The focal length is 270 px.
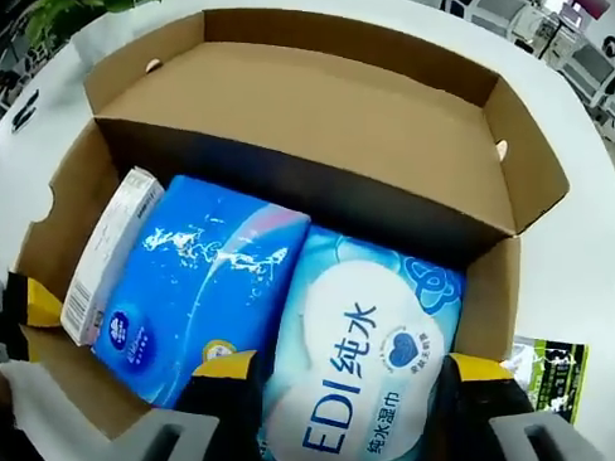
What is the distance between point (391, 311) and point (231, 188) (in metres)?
0.112

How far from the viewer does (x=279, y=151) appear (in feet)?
0.384

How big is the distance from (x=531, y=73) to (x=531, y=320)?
1.936ft

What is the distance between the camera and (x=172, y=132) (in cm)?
13.1

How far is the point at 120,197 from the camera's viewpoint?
141mm

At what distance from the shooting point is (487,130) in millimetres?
160

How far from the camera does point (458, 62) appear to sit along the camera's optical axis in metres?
0.166

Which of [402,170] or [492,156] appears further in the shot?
[492,156]

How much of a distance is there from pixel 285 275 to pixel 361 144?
7.5 centimetres

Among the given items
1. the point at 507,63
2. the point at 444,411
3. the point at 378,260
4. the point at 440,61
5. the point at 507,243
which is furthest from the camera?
the point at 507,63

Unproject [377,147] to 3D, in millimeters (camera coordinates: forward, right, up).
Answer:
(125, 34, 41)

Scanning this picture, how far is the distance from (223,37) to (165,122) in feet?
0.539

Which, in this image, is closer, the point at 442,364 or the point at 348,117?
the point at 442,364

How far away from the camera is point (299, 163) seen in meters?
0.119

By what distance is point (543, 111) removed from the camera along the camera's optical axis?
30.1 centimetres

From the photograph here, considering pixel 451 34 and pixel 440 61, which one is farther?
pixel 451 34

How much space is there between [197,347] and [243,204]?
7.9 cm

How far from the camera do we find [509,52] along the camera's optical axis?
0.408 metres

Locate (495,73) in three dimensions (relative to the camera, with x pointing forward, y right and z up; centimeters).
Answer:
(15.7, 15.6, 14.0)

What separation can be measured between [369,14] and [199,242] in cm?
55.6

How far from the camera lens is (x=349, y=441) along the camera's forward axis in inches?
3.56

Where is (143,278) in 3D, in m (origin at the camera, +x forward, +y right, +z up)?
(0.124, -0.091, -0.025)

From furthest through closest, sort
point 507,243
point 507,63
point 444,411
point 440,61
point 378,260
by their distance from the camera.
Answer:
point 507,63
point 440,61
point 378,260
point 507,243
point 444,411
